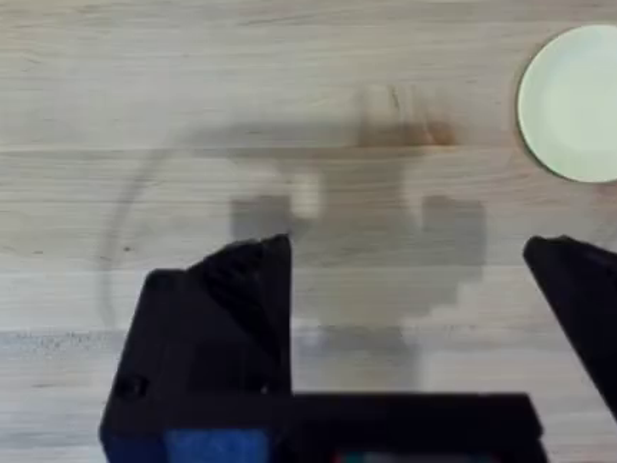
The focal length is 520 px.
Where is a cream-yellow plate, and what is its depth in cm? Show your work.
Pixel: (594, 102)
Opposite edges: (594, 25), (594, 182)
Apparent size = 182 − 25 = 157 px
True size ≈ 11.6 cm
Depth = focal length × true size ÷ apparent size = 520 × 11.6 ÷ 157 = 38.4 cm
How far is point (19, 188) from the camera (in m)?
0.40
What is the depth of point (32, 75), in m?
0.39
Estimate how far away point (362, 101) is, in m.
0.39
